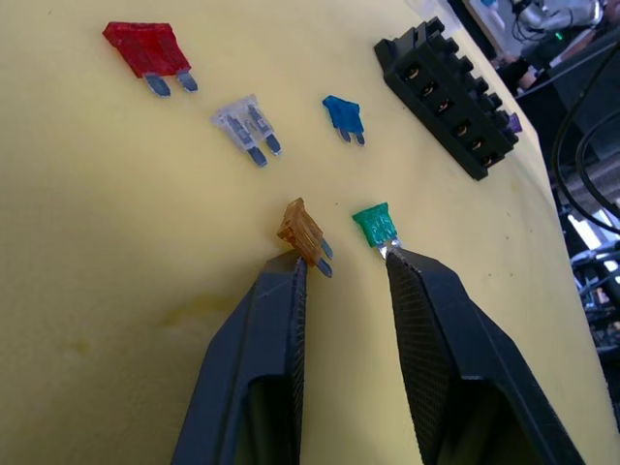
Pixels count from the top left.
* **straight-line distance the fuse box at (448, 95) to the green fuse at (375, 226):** 132 millimetres
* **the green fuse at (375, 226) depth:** 132 millimetres
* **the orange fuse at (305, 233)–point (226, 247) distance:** 22 millimetres
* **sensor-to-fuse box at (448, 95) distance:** 221 millimetres
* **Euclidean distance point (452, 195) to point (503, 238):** 52 millimetres
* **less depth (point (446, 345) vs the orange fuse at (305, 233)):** Point (446, 345)
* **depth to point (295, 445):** 66 millimetres
